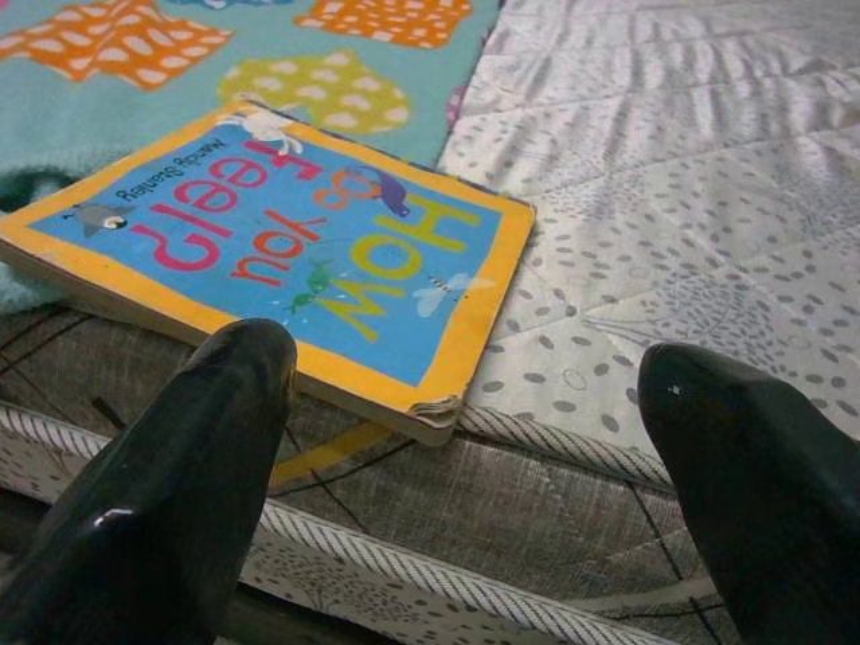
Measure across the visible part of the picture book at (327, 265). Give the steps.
Physical size ≈ 19.0 cm
Endpoints: (97, 173), (490, 330)
Size in pixels = √((490 − 97)² + (330 − 173)²) = 423 px
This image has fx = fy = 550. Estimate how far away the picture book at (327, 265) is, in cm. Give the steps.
Depth = focal length × physical size ÷ size in pixels = 550 × 19.0 ÷ 423 = 24.7 cm
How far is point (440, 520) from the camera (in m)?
0.215
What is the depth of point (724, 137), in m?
0.403
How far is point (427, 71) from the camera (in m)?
0.424
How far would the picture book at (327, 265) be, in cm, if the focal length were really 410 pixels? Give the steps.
Depth = focal length × physical size ÷ size in pixels = 410 × 19.0 ÷ 423 = 18.4 cm
